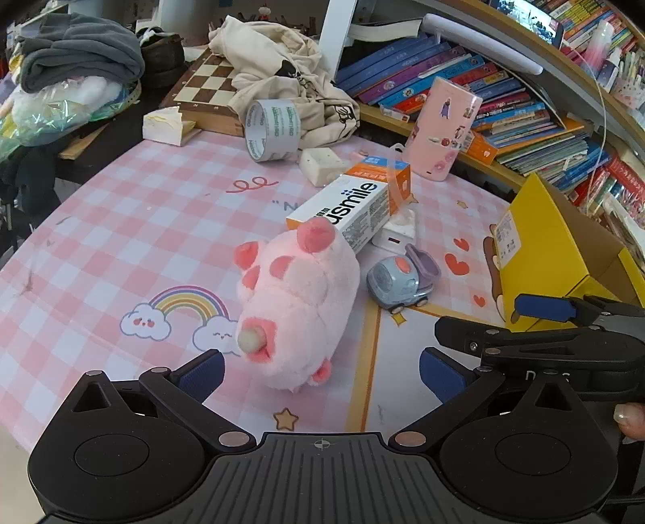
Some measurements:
How wide should I open the fingers to get around the pink plush pig at 298,284? (Unit: centimetres)
7
Tell me the distance from the viewpoint to the pink plush pig at 298,284. (Unit: centimetres)
17
